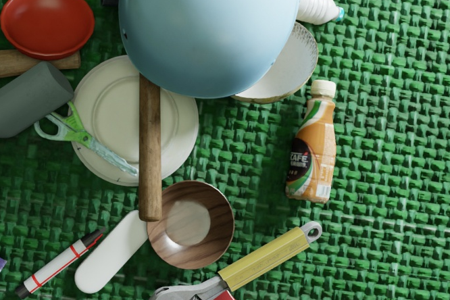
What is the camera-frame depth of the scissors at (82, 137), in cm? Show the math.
Opposite edges: (33, 124), (137, 168)
Real size across the view ≈ 14.7 cm
Size in the image = sqrt((137 - 33)^2 + (168 - 124)^2) = 113 px
Focal length ≈ 620 px
Distance = focal length * real size / size in the image = 620 * 14.7 / 113 = 80.7 cm
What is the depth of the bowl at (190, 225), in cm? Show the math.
Opposite edges: (190, 180), (190, 269)
Real size across the view ≈ 12.2 cm
Size in the image = 269 - 180 = 89 px
Distance = focal length * real size / size in the image = 620 * 12.2 / 89 = 85.0 cm
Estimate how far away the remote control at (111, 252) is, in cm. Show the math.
Opposite edges: (142, 220), (78, 289)
Real size across the view ≈ 12.8 cm
Size in the image = sqrt((142 - 78)^2 + (289 - 220)^2) = 94 px
Distance = focal length * real size / size in the image = 620 * 12.8 / 94 = 84.4 cm
